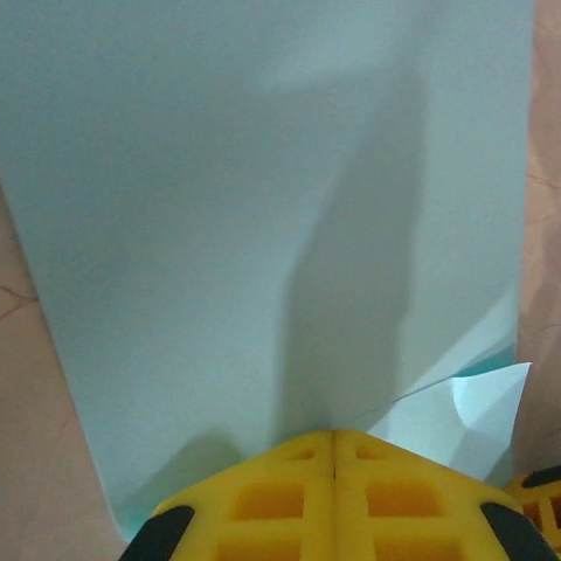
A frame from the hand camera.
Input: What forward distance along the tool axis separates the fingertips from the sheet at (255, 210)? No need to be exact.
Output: About 6 millimetres.
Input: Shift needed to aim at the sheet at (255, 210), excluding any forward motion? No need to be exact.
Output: Left 13 millimetres, up 49 millimetres.
